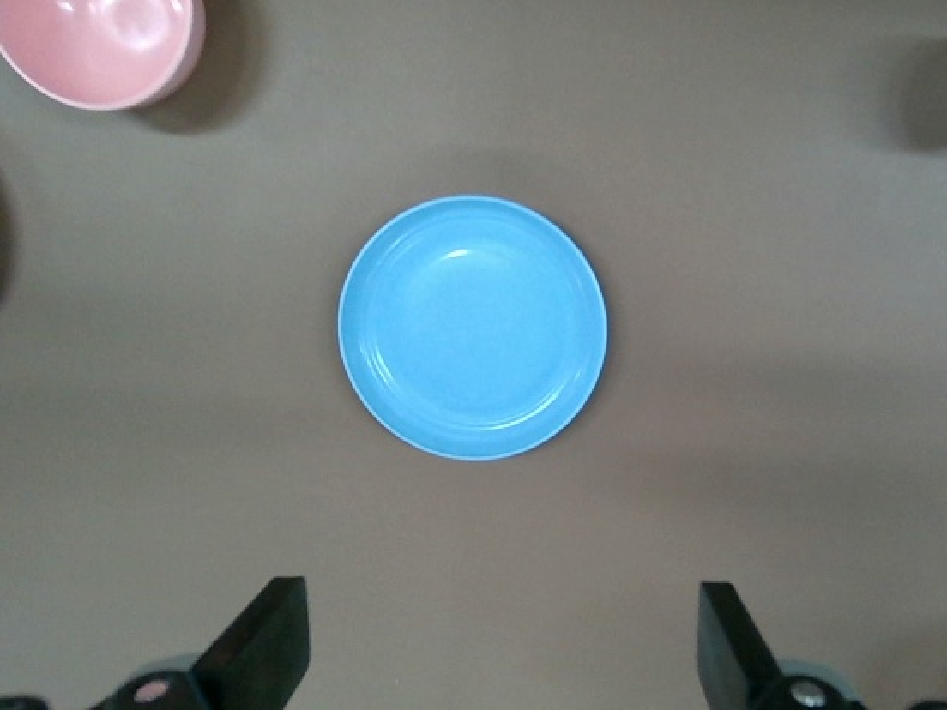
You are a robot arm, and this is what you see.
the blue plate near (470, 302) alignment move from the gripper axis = Left by 4.8 cm, then up by 6.0 cm
